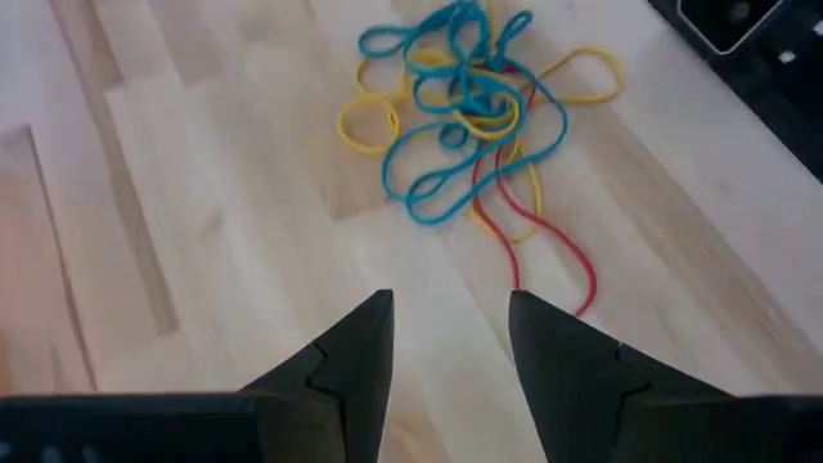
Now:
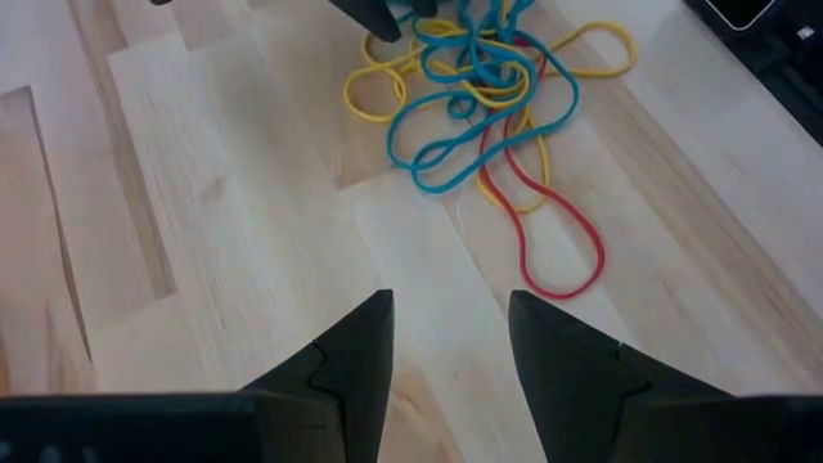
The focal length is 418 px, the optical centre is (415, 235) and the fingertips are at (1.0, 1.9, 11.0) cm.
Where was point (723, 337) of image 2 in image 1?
[713, 360]
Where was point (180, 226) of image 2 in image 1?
[181, 262]
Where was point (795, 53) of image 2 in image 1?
[778, 75]
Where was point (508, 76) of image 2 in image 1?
[498, 106]
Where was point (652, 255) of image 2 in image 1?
[643, 280]
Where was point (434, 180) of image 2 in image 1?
[429, 211]
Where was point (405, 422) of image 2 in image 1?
[404, 450]
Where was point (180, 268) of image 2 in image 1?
[182, 302]
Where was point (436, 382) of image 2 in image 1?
[435, 411]
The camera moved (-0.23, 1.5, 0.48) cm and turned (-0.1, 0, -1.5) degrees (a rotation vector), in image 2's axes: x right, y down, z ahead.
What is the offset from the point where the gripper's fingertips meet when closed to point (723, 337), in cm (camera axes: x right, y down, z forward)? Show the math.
In image 1: (713, 360)
Lens distortion: small
Without the rotation = (713, 360) rotated by (0.1, 0, 1.5) degrees = (709, 367)
Parallax in y = 367 - 337 = 30 px
Pixels from centre = 367 - 235 = 132 px
Depth = (focal length * move down - pixels from centre * move ahead) / parallax = (418 * 1.5 - 132 * 0.48) / 30 = (627 - 63.36) / 30 = 563.64 / 30 = 18.8 cm
Right of the camera ~ 14.1 cm
Down from the camera ~ 4.7 cm
Offset = (right, down, depth) - fingertips = (14.1, 4.7, 18.8) - (1.0, 1.9, 11.0) = (13.1, 2.8, 7.8) cm
If I closed now, would that point be between the fingertips? no
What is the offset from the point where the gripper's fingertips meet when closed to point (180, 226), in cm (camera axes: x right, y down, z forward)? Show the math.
In image 1: (181, 262)
Lens distortion: small
Without the rotation = (181, 262) rotated by (0.1, 0, 1.5) degrees = (180, 255)
Parallax in y = 255 - 226 = 29 px
Pixels from centre = 255 - 235 = 20 px
Depth = (focal length * move down - pixels from centre * move ahead) / parallax = (418 * 1.5 - 20 * 0.48) / 29 = (627 - 9.6) / 29 = 617.4 / 29 = 21.3 cm
Right of the camera = (x - centre x) * depth / focal length = (180 - 415) * 21.3 / 418 = -12.0 cm
Down from the camera = (y - centre y) * depth / focal length = (226 - 235) * 21.3 / 418 = -0.5 cm
Offset = (right, down, depth) - fingertips = (-12.0, -0.5, 21.3) - (1.0, 1.9, 11.0) = (-13.0, -2.4, 10.3) cm
If I closed now, would that point be between the fingertips? no
